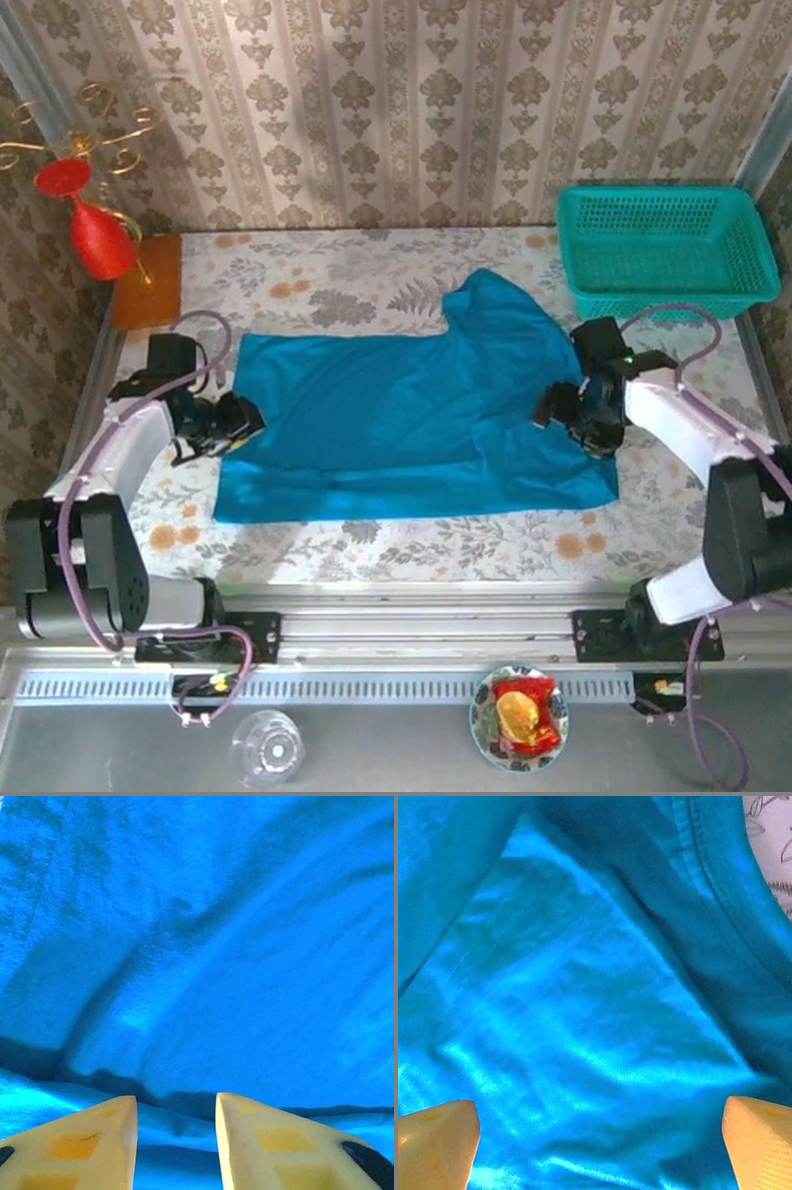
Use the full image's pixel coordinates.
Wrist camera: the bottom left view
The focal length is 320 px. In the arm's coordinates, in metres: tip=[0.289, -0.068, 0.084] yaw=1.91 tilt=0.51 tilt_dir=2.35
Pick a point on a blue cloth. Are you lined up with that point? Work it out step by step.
Blue cloth: at (234, 944)
Spot straight below the gripper: (113, 1037)
Error right in the image ≈ 0.066 m
Error up in the image ≈ 0.040 m
Image right, in the arm's axes = (cos(yaw), sin(yaw)) = (cos(1.91), sin(1.91)) = (-0.333, 0.943)
Image up, in the arm's axes = (-sin(yaw), cos(yaw)) = (-0.943, -0.333)
Move = error right · image right + error up · image up = 0.066 · (-0.333, 0.943) + 0.040 · (-0.943, -0.333) = (-0.060, 0.049) m
Goal = tip + move = (0.289, -0.068) + (-0.060, 0.049) = (0.229, -0.019) m
Distance to move = √((-0.060)² + 0.049²) = 0.077 m
Lined up (within 0.02 m)? 0.077 ≥ 0.02, so no
